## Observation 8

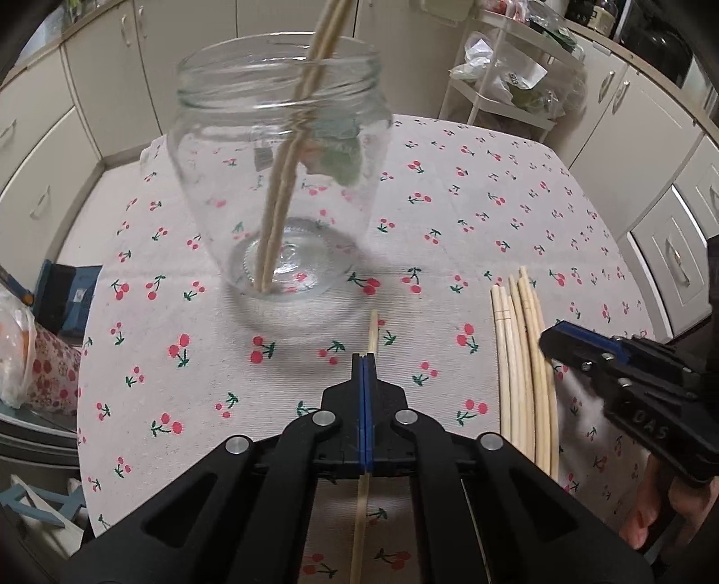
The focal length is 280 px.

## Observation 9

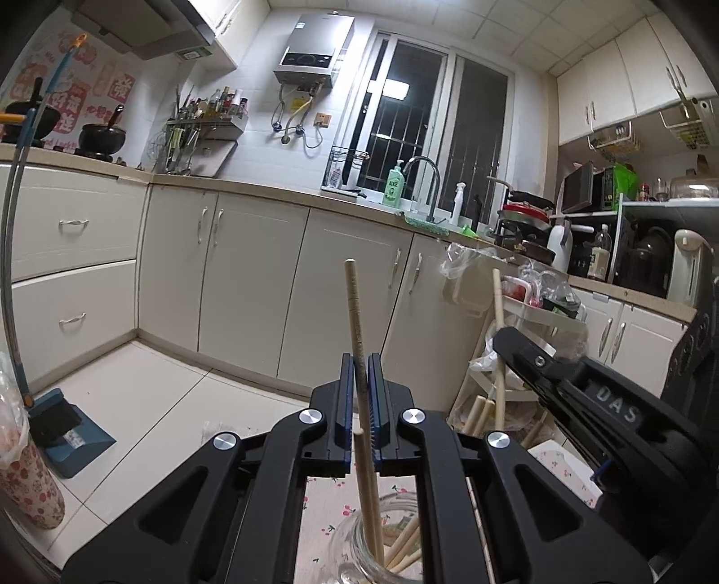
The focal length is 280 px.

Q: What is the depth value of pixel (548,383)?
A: About 0.108 meters
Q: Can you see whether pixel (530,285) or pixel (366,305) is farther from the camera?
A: Pixel (366,305)
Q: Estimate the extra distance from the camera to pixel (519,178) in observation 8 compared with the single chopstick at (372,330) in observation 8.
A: About 0.092 meters
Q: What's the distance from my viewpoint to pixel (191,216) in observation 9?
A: About 0.914 meters
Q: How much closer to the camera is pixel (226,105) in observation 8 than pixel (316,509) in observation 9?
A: 0.147 meters
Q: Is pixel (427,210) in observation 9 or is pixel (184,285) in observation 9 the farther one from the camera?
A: Pixel (427,210) in observation 9
